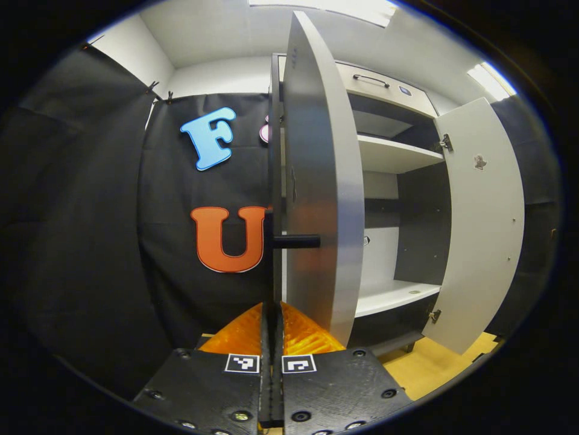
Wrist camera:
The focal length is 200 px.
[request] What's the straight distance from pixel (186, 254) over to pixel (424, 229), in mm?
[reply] Straight line: 903 mm.
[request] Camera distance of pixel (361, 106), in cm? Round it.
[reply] I'd say 43 cm.
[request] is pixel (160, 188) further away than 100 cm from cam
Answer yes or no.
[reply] No
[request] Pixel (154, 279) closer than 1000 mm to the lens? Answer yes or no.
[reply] Yes
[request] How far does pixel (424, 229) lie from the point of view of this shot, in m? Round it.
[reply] Approximately 0.53 m.
